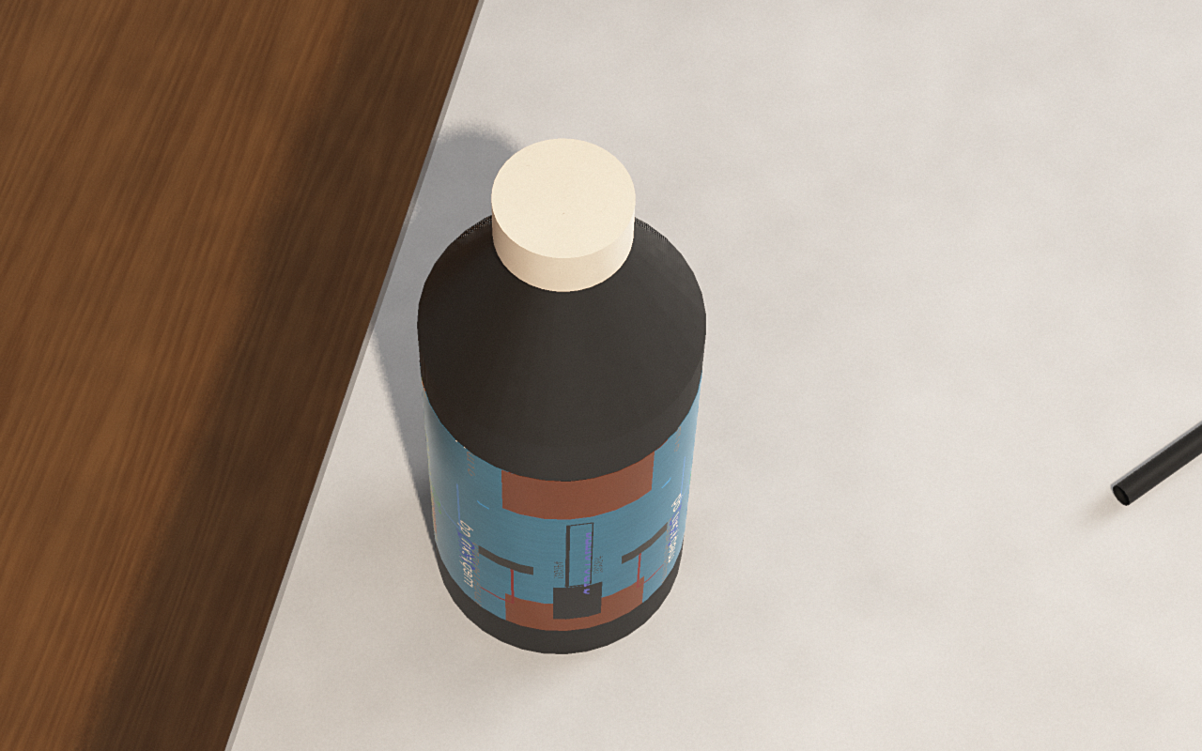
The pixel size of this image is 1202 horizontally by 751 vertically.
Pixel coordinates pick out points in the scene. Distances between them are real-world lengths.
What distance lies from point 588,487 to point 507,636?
90 millimetres

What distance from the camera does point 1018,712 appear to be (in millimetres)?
647

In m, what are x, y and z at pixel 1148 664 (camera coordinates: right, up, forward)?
(0.141, -0.075, 0.655)

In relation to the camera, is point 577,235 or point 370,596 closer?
point 577,235

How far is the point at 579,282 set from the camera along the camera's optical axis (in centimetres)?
53.0

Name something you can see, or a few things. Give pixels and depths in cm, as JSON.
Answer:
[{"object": "bottle", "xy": [561, 405], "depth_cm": 55.0}]

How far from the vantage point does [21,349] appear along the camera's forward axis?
139.6 cm

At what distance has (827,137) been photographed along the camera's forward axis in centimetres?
73.5

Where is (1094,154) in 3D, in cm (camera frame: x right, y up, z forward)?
(14.3, 6.4, 73.4)

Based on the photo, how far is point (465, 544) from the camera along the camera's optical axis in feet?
2.029

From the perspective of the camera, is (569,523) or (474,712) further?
(474,712)

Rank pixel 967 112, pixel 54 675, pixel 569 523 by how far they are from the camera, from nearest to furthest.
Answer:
pixel 569 523, pixel 967 112, pixel 54 675

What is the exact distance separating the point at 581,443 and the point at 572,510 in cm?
3.1

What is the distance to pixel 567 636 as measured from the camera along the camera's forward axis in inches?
25.33

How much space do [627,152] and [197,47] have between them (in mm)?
818

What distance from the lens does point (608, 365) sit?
0.548 meters

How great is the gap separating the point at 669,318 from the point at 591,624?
11.3 cm

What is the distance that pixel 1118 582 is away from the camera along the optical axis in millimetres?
666
